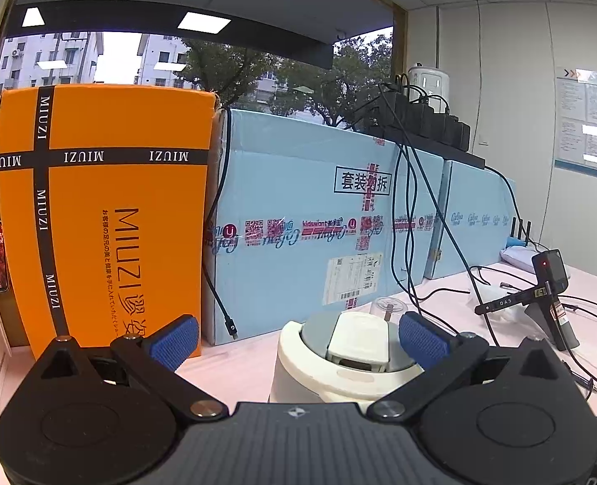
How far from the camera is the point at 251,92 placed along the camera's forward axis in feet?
11.386

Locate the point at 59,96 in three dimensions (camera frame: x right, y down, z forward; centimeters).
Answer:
(-19.6, -12.0, 17.9)

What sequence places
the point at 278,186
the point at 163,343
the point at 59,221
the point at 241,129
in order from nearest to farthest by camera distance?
the point at 163,343, the point at 59,221, the point at 241,129, the point at 278,186

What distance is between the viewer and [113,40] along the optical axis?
253.0 centimetres

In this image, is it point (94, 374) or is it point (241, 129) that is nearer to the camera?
point (94, 374)

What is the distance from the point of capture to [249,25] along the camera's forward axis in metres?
3.203

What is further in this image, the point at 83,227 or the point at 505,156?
the point at 505,156

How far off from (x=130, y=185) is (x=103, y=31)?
3.719m

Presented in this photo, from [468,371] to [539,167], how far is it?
249.4 centimetres

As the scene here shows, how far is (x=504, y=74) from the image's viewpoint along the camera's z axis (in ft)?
6.057

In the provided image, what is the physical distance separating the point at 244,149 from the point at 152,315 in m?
0.206

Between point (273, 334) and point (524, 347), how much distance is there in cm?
37.0

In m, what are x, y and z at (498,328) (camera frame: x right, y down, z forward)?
(0.370, 0.159, 0.476)

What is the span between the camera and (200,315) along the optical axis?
336 mm

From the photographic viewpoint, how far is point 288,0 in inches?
102.33

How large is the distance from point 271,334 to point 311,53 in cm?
409.7

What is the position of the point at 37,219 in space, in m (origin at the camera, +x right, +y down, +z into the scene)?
(-0.227, -0.020, 0.200)

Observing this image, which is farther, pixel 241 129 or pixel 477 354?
pixel 241 129

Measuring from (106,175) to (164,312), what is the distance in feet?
0.511

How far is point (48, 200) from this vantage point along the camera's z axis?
202 millimetres

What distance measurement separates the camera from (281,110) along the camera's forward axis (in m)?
3.553

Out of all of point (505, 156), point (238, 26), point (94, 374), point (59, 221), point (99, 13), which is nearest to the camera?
point (94, 374)

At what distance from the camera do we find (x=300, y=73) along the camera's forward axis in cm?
350.4
